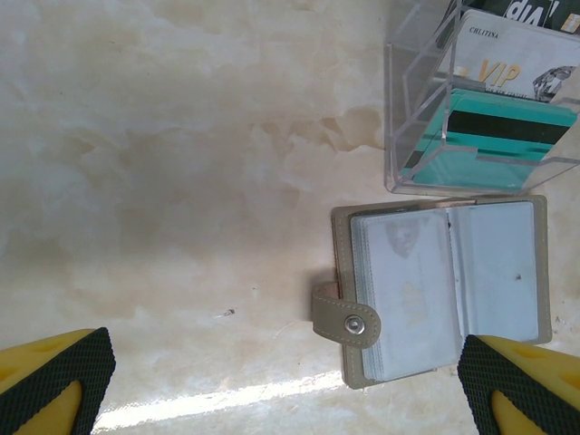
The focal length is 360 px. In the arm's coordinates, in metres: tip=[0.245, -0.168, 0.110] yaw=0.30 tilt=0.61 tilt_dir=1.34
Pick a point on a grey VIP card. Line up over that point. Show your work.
Grey VIP card: pixel (517, 63)
Going straight down, the gripper lands at: (222, 297)
Gap right in the image ≈ 0.149 m
Gap up in the image ≈ 0.127 m
Image right, in the arm's axes = (cos(yaw), sin(yaw)) = (cos(0.30), sin(0.30)) = (0.955, 0.296)
Image up, in the arm's axes = (-sin(yaw), cos(yaw)) = (-0.296, 0.955)
Move = gap right × image right + gap up × image up = 0.149 × (0.955, 0.296) + 0.127 × (-0.296, 0.955) = (0.105, 0.165) m
New position = tip + move = (0.245, -0.168) + (0.105, 0.165) = (0.350, -0.003) m
Distance to move = √(0.105² + 0.165²) = 0.196 m
Lined up before the move (within 0.02 m)? 0.196 ≥ 0.02, so no
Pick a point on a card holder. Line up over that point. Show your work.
Card holder: pixel (444, 290)
Going straight down, the gripper lands at: (222, 297)
Gap right in the image ≈ 0.134 m
Gap up in the image ≈ -0.001 m
Image right, in the arm's axes = (cos(yaw), sin(yaw)) = (cos(0.30), sin(0.30)) = (0.955, 0.296)
Image up, in the arm's axes = (-sin(yaw), cos(yaw)) = (-0.296, 0.955)
Move = gap right × image right + gap up × image up = 0.134 × (0.955, 0.296) + (-0.001) × (-0.296, 0.955) = (0.128, 0.039) m
New position = tip + move = (0.245, -0.168) + (0.128, 0.039) = (0.373, -0.129) m
Distance to move = √(0.128² + 0.039²) = 0.134 m
Lined up before the move (within 0.02 m)? 0.134 ≥ 0.02, so no
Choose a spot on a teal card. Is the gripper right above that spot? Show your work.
Teal card: pixel (498, 136)
Going straight down, the gripper lands at: (222, 297)
Gap right in the image ≈ 0.147 m
Gap up in the image ≈ 0.089 m
Image right, in the arm's axes = (cos(yaw), sin(yaw)) = (cos(0.30), sin(0.30)) = (0.955, 0.296)
Image up, in the arm's axes = (-sin(yaw), cos(yaw)) = (-0.296, 0.955)
Move = gap right × image right + gap up × image up = 0.147 × (0.955, 0.296) + 0.089 × (-0.296, 0.955) = (0.114, 0.129) m
New position = tip + move = (0.245, -0.168) + (0.114, 0.129) = (0.359, -0.039) m
Distance to move = √(0.114² + 0.129²) = 0.172 m
Lined up (within 0.02 m)? 0.172 ≥ 0.02, so no
